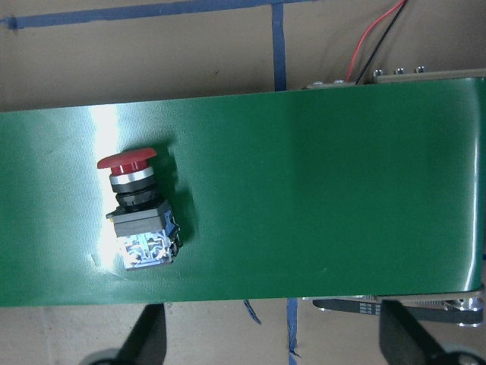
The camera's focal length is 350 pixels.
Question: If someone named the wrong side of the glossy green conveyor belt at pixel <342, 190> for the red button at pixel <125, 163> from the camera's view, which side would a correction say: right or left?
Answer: Left

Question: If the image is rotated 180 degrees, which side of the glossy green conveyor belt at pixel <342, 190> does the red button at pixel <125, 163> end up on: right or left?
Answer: Right

